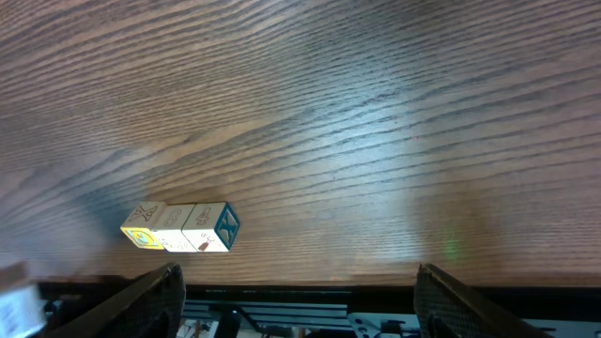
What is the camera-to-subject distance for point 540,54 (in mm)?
136

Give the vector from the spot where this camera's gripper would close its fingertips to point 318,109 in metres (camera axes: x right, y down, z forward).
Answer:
(0.012, -0.069, 0.083)

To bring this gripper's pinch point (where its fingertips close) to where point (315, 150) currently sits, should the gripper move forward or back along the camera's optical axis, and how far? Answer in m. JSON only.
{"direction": "forward", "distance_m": 0.104}

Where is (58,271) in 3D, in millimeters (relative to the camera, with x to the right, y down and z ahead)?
(-358, 156, 451)

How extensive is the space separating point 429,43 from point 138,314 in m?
0.153

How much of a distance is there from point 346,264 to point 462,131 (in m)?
0.164

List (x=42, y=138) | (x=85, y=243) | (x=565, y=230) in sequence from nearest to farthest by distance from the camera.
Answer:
(x=565, y=230)
(x=42, y=138)
(x=85, y=243)

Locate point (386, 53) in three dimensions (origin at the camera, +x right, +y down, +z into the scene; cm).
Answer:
(4.3, -5.6, 14.9)

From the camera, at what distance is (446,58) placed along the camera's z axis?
5.71 inches

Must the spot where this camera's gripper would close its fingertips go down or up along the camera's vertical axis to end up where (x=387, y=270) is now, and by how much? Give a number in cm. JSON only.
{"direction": "down", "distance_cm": 5.9}

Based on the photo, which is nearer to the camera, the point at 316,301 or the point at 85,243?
the point at 316,301

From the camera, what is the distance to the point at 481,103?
0.156 m

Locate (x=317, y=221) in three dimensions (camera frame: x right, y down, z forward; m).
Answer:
(0.016, 0.043, 0.247)

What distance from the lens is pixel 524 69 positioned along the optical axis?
14.1cm

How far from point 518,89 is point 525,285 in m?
0.185

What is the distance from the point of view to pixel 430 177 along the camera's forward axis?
0.195 metres

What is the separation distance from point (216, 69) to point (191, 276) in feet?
0.932

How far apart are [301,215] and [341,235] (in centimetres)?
3.8

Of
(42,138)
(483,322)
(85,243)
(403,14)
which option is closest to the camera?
(483,322)

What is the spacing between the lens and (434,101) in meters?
0.161

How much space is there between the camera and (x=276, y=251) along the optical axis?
291 millimetres

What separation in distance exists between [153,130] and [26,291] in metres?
0.139

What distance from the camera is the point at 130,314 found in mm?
66

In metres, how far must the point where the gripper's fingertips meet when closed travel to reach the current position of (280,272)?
0.236

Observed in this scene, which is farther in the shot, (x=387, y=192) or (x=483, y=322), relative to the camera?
(x=387, y=192)

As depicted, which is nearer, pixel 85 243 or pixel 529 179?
pixel 529 179

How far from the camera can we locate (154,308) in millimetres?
77
